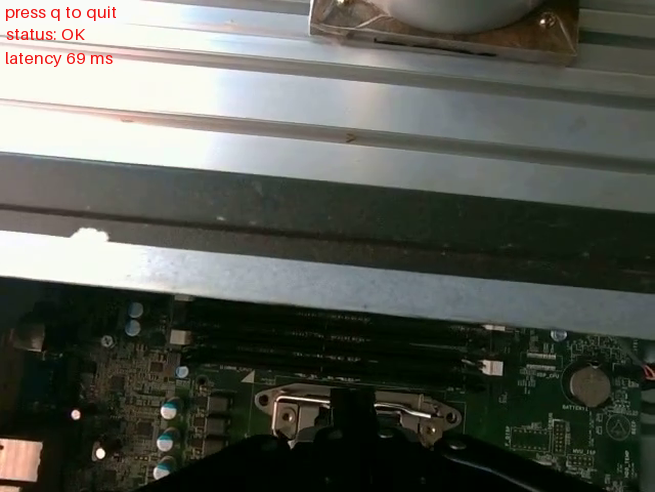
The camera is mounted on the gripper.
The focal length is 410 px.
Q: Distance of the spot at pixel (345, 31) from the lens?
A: about 23.9 cm
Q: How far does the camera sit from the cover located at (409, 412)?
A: about 19.9 cm
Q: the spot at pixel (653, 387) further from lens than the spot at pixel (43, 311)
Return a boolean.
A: true
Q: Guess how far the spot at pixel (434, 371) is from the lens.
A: about 20.2 cm
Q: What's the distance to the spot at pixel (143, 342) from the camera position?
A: about 20.5 cm
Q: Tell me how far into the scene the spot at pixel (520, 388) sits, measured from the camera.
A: about 20.4 cm
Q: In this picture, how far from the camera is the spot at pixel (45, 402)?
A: about 19.6 cm
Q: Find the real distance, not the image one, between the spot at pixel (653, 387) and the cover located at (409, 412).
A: about 13.6 cm
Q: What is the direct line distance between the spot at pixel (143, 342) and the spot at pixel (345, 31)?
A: about 20.8 cm
